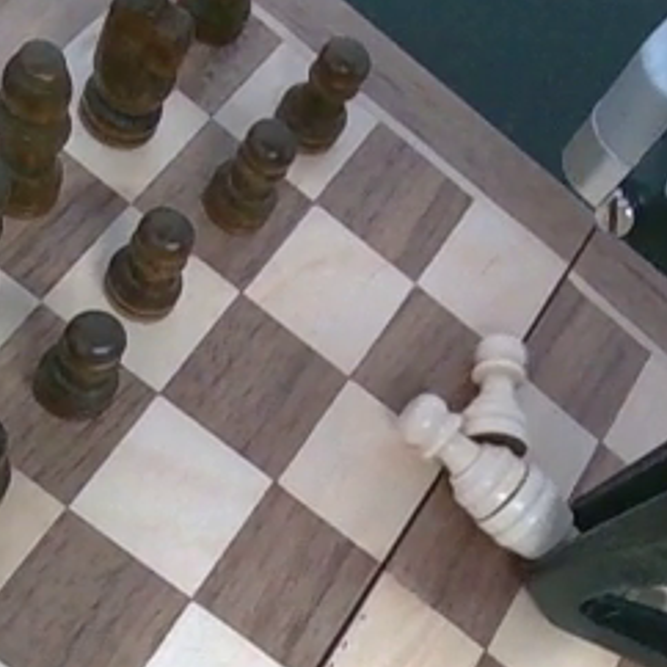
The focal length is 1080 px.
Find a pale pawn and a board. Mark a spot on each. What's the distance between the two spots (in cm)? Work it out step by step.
Pale pawn: pixel (503, 489), depth ≈ 22.6 cm
Board: pixel (232, 604), depth ≈ 21.3 cm
Offset across the image ≈ 6.0 cm
Depth offset = 22.6 - 21.3 = 1.3 cm
Total distance = sqrt(offset across the image^2 + depth offset^2) = sqrt(6.0^2 + 1.3^2) = 6.1 cm
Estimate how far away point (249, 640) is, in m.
0.213
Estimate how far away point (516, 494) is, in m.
0.227
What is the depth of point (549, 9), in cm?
32.5
